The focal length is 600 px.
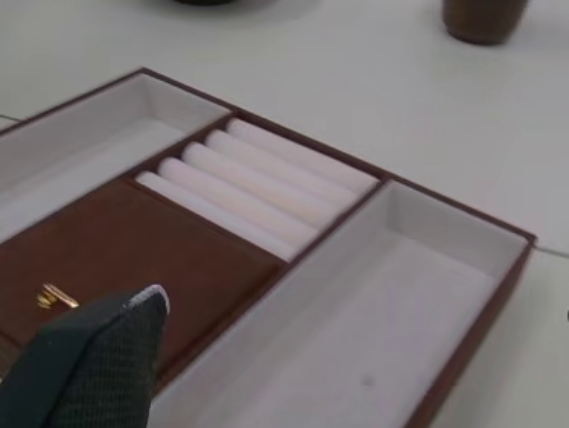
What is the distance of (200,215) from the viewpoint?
24.1cm

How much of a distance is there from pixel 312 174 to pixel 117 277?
100 millimetres

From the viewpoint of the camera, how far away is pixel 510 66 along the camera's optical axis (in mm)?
444

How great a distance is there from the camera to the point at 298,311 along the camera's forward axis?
0.227m

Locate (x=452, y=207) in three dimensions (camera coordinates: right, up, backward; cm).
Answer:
(7.0, 0.2, -24.4)

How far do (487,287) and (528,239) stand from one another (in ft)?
0.086

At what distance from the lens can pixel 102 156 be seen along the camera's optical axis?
12.43 inches

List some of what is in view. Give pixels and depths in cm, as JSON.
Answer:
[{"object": "tray", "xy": [9, 188], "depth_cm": 28.9}]

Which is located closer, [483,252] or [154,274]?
[154,274]

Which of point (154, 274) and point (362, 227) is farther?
point (362, 227)

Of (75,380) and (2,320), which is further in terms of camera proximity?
(2,320)

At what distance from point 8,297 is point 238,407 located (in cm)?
8.4

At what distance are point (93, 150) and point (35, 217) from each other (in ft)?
0.191

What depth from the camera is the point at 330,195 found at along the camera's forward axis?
0.255m

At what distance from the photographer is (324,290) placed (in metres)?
0.238

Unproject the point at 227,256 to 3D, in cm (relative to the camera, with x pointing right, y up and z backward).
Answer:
(-2.1, -1.7, -22.0)

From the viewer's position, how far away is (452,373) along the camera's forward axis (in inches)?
7.67

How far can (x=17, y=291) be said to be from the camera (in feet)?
0.657
